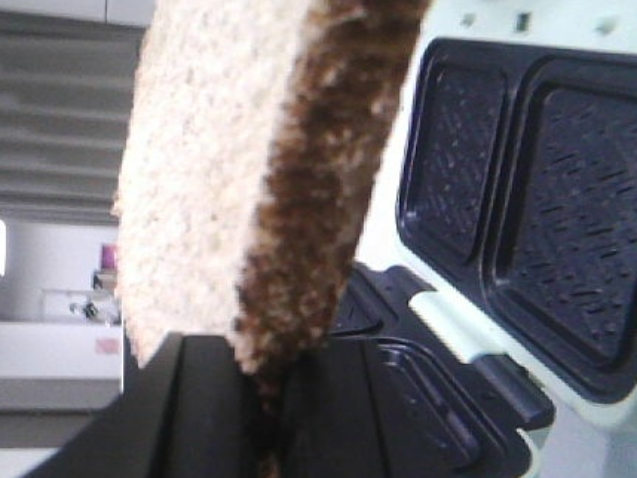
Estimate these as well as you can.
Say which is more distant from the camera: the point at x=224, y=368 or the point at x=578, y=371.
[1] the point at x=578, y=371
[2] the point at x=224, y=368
[1]
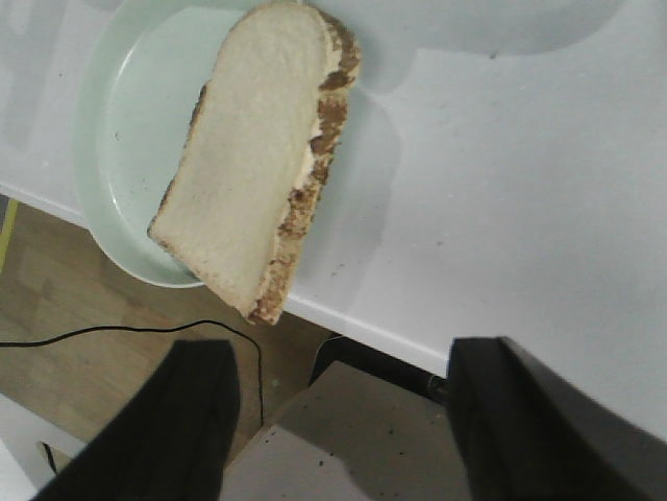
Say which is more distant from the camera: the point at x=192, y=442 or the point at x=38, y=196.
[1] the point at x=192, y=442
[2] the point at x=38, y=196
[2]
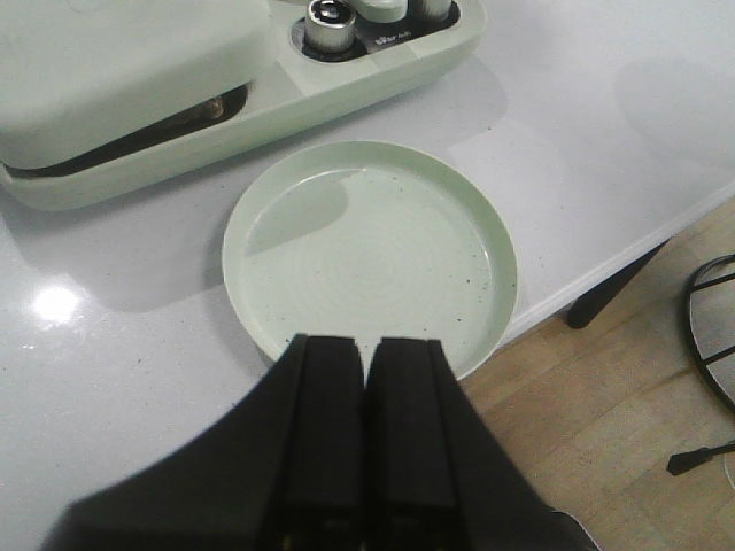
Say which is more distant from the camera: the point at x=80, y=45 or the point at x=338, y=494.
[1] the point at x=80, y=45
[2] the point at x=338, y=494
[1]
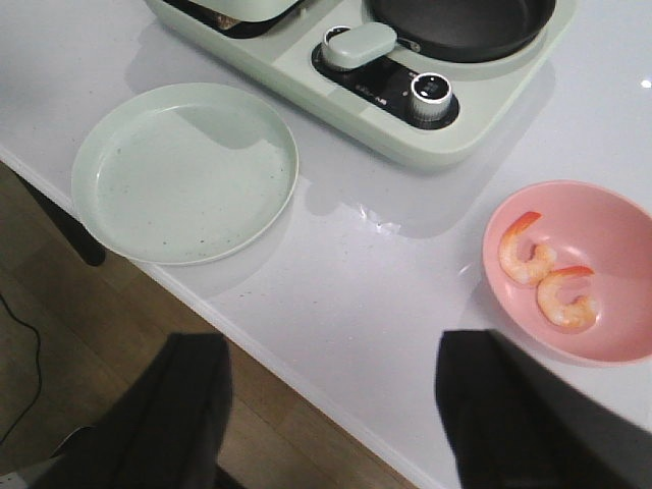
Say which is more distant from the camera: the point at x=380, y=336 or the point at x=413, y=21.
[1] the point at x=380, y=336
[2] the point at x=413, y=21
[2]
